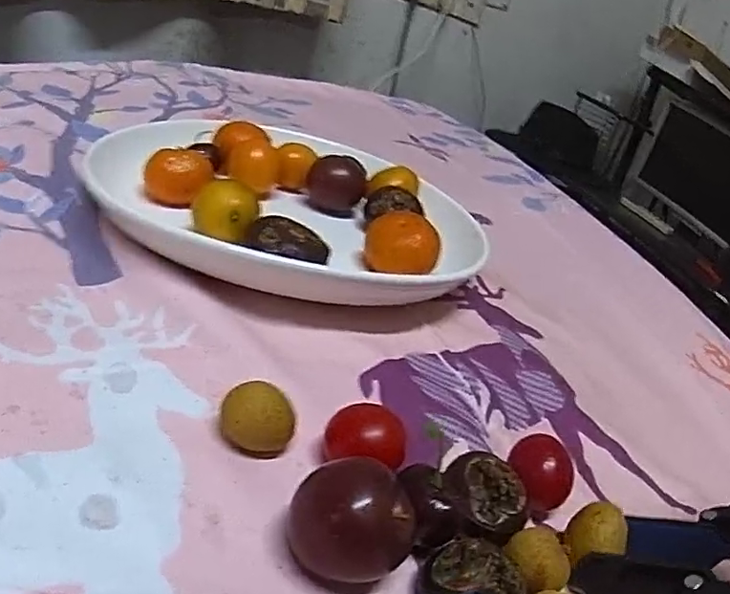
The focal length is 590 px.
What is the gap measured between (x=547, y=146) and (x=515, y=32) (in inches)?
13.22

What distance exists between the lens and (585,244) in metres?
0.555

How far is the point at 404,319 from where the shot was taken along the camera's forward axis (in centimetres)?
32.1

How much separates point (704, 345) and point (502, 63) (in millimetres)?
1177

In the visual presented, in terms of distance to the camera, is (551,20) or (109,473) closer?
(109,473)

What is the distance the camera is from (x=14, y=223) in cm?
29.3

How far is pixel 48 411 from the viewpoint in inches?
7.32

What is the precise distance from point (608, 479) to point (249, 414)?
0.182 meters

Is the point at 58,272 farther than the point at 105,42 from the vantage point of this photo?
No

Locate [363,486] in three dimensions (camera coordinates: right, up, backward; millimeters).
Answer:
(1, -54, -164)

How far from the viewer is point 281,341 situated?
266 millimetres

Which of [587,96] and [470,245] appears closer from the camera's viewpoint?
[470,245]

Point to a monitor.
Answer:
(711, 178)

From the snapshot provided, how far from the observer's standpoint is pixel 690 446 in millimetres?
323

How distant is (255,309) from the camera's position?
0.281 m

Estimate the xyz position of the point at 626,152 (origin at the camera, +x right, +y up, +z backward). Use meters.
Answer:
(0.787, 0.456, -1.599)

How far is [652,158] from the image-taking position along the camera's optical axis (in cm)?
154.3

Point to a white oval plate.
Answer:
[128,192]

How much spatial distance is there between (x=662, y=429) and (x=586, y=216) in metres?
0.353
